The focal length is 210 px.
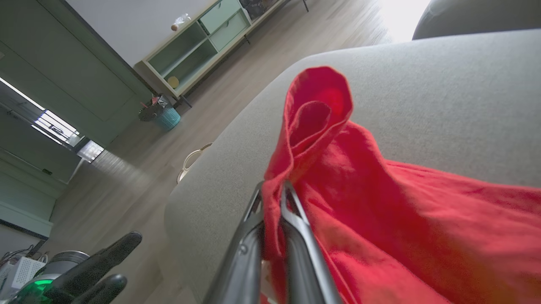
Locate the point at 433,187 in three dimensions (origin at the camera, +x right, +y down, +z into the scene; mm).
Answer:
(114, 25, 146)

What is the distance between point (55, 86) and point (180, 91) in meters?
1.393

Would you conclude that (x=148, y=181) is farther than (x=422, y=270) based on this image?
Yes

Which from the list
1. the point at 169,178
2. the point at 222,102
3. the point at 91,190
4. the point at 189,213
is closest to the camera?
the point at 189,213

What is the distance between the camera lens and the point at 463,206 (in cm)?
12.7

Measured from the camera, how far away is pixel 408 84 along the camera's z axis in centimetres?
25.7

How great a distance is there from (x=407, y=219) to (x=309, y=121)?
9.3 cm

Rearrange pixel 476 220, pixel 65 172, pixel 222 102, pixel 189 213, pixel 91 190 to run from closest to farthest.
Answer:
pixel 476 220 < pixel 189 213 < pixel 222 102 < pixel 91 190 < pixel 65 172

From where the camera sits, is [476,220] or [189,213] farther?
[189,213]

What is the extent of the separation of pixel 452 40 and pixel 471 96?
0.428 ft

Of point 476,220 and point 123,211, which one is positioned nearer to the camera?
point 476,220

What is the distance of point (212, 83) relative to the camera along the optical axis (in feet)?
6.321

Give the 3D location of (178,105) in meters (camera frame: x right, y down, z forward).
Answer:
(-0.872, -0.440, 1.985)

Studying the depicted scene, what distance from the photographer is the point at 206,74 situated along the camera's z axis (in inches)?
84.28

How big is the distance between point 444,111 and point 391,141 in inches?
2.39

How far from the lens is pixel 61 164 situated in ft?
8.103

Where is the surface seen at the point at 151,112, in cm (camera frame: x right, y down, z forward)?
(-93.8, -31.2, 164.5)

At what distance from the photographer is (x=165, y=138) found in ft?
5.633

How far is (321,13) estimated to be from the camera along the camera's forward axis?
1674mm

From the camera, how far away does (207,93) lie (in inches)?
71.94

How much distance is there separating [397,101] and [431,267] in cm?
18.5

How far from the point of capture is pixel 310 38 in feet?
4.843

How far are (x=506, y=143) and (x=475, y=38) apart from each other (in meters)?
0.189
